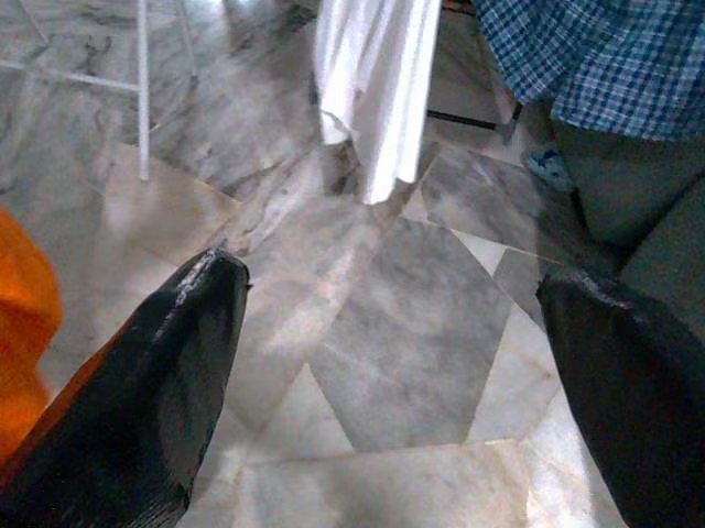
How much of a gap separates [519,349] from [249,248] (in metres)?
0.565

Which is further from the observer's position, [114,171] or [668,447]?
[114,171]

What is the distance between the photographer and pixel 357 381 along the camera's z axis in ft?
2.566

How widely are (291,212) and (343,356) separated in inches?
13.31

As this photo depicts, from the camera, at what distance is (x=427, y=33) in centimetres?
58.0

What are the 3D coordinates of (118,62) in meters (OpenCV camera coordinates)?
(-0.613, -0.513, 1.152)

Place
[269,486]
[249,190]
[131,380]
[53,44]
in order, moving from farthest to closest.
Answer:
1. [53,44]
2. [249,190]
3. [269,486]
4. [131,380]

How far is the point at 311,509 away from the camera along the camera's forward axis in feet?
2.179

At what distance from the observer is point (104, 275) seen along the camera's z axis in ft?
2.677

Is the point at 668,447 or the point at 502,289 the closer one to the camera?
the point at 668,447

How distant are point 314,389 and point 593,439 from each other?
717 mm

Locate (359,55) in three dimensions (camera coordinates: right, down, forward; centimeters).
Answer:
(0.8, -30.2, 65.9)

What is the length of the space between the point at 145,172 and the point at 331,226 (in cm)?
40.7

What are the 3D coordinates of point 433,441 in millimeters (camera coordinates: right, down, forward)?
(132, 305, 745)

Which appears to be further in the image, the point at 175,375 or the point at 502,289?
the point at 502,289

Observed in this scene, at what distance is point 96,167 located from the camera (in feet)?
3.099

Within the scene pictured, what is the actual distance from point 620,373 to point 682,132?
2.345 feet

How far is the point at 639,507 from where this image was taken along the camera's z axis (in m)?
0.069

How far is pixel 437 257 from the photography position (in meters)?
0.955

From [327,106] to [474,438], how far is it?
607 mm

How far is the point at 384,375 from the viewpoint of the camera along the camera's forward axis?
794mm

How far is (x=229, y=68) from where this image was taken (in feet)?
3.969

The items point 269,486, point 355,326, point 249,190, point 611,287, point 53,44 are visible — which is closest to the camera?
point 611,287
